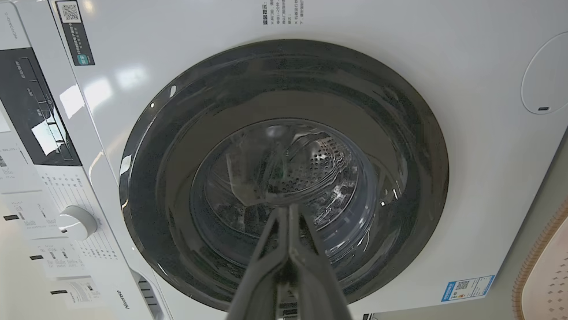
| estimated depth of the surface at 444,52 | 34.6 cm. |
| the surface at 344,177 observed depth | 46.9 cm. |
| the surface at 41,41 camera range | 32.1 cm. |
| the surface at 219,200 camera range | 46.5 cm. |
| the surface at 408,83 camera range | 33.8 cm. |
| the surface at 298,67 distance from lens | 32.1 cm. |
| the surface at 234,91 range from camera | 33.4 cm. |
